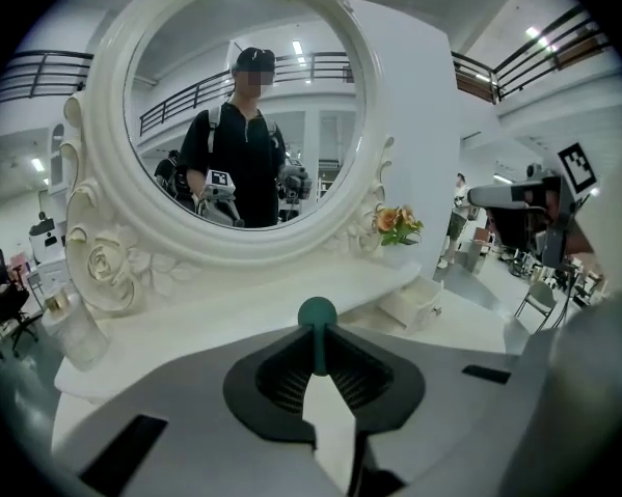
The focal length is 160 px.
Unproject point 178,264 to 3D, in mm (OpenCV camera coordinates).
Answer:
(-191, 22, 188)

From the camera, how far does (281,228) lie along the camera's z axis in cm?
27.5

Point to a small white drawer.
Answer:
(413, 301)

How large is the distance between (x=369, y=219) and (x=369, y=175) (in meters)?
0.101

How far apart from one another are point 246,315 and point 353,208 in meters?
0.283

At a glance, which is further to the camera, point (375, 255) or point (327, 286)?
point (375, 255)

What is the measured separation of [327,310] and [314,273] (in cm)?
22.3

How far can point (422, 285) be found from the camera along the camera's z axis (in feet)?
1.168

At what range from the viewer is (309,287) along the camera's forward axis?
0.939 feet

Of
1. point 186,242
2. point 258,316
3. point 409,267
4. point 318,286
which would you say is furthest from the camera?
point 409,267

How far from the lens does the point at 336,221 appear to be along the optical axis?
0.307 m

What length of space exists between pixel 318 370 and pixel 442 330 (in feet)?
1.155

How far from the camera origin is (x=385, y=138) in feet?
1.011

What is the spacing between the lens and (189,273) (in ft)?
0.660

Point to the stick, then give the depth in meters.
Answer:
(316, 315), 0.107 meters

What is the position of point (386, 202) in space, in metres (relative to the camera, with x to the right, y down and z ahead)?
(0.227, -0.139, 0.432)

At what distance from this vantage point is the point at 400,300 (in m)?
0.285

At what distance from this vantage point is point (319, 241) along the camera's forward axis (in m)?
0.300

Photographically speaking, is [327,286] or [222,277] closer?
[222,277]
